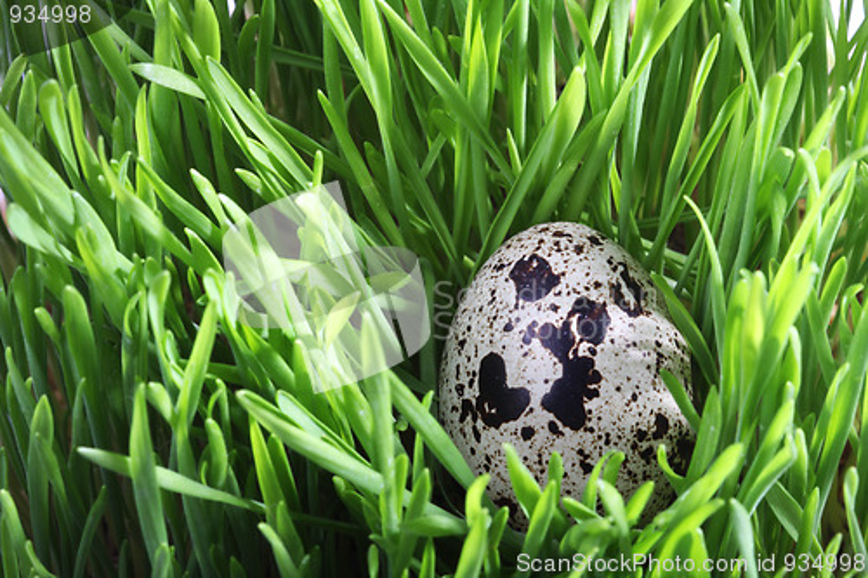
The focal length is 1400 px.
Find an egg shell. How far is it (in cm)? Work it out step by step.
Pixel: (565, 365)
Opposite edges: (519, 233), (648, 511)
Size in pixels = √((648 - 519)² + (511 - 233)²) = 306 px
Physical size ≈ 3.0 cm
Distance from the camera = focal length · physical size / size in pixels = 1400 · 3.0 / 306 = 13.7 cm
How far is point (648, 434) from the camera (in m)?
0.136
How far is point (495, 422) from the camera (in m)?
0.137
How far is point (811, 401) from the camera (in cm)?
14.1
